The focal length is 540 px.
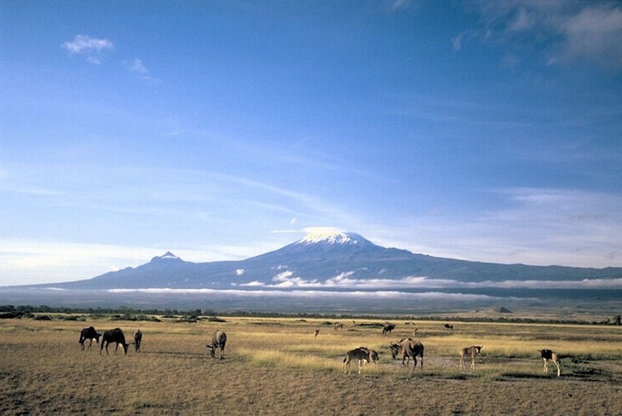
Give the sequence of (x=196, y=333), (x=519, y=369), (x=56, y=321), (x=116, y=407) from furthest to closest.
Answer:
(x=56, y=321) > (x=196, y=333) > (x=519, y=369) > (x=116, y=407)

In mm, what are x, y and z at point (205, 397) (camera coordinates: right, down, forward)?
(-3503, 6282, 17922)

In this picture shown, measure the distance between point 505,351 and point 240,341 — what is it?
1887 centimetres

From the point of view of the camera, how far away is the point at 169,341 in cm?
3881

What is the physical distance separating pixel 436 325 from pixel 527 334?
21.1 meters

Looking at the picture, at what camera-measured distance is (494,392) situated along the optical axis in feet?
63.2

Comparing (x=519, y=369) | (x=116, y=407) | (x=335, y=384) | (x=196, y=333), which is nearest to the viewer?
(x=116, y=407)

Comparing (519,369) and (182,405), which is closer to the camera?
(182,405)

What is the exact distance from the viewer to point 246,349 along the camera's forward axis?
3406 centimetres

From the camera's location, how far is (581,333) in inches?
2338

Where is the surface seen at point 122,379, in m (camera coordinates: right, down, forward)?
(-7.24, 6.61, 20.77)

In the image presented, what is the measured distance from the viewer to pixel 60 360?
83.1 feet

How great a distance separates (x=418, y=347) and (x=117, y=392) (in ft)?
43.7

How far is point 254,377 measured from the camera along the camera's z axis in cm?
2169

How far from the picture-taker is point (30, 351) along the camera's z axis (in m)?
29.1

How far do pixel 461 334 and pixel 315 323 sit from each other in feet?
90.8

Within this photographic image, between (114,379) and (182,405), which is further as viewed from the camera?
(114,379)

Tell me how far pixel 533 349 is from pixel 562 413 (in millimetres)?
20174

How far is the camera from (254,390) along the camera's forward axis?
19.0 m

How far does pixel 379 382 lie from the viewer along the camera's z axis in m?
21.0

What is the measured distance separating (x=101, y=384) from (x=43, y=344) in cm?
1589

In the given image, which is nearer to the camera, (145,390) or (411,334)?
(145,390)

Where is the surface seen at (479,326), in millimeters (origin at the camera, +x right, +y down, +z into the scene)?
(23237, 16407, 74500)
